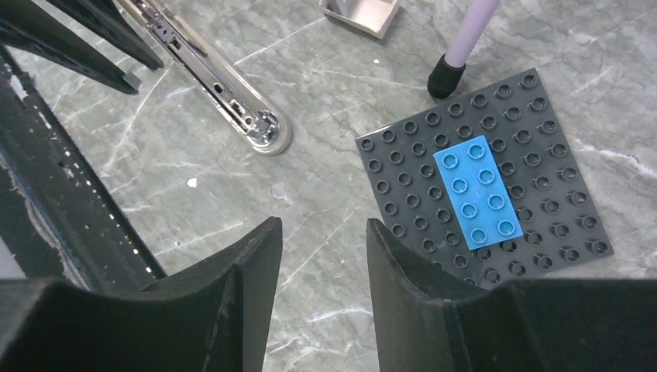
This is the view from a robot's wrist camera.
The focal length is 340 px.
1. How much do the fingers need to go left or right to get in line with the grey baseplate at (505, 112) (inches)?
4.6in right or so.
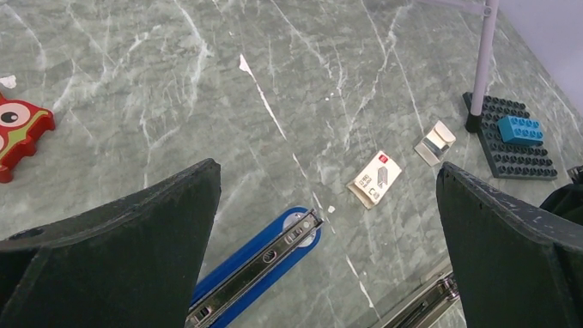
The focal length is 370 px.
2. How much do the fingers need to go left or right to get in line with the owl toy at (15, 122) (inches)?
7.9in left or so.
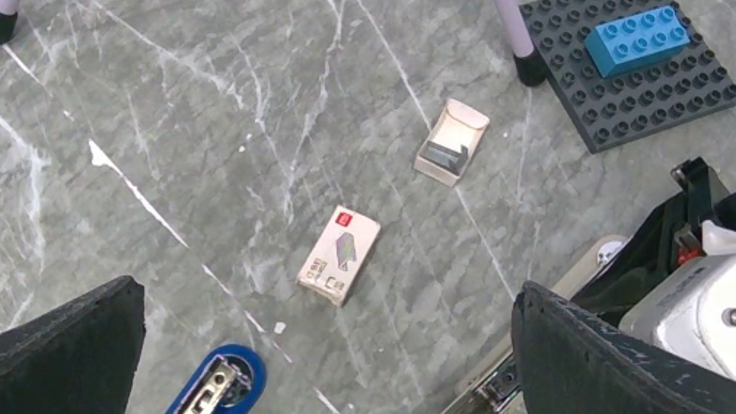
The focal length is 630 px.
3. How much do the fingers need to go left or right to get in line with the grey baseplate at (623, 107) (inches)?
7.6in right or so.
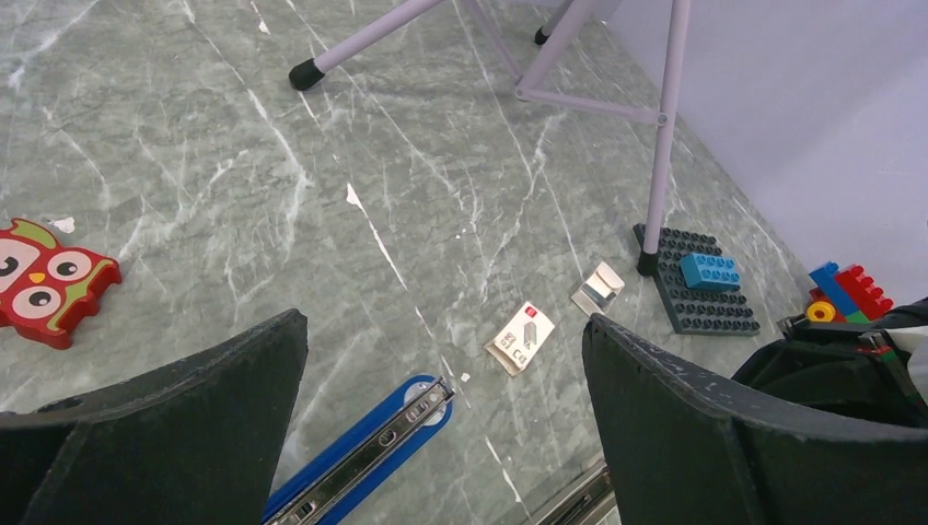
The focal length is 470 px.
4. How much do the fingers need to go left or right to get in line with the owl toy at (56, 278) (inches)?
7.9in left or so.
